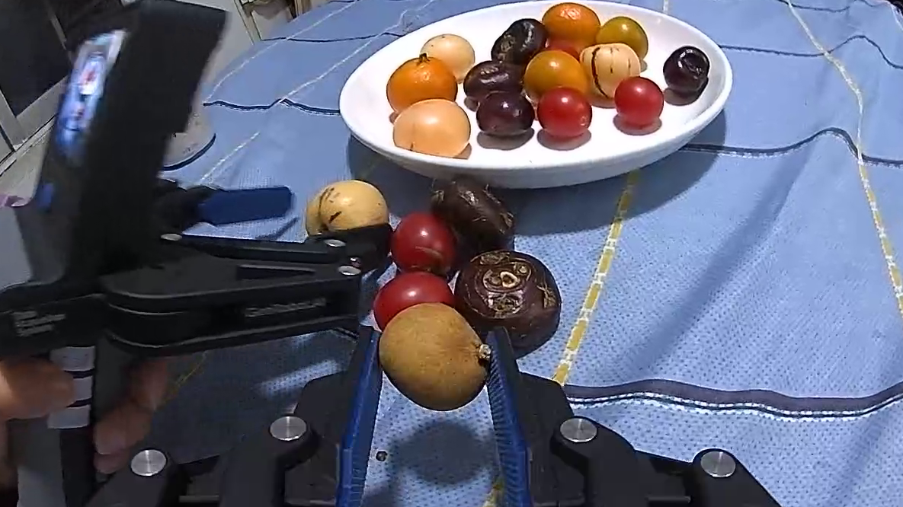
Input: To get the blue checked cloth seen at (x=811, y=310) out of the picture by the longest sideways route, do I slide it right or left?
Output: left
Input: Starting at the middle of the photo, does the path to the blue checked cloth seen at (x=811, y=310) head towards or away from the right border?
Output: towards
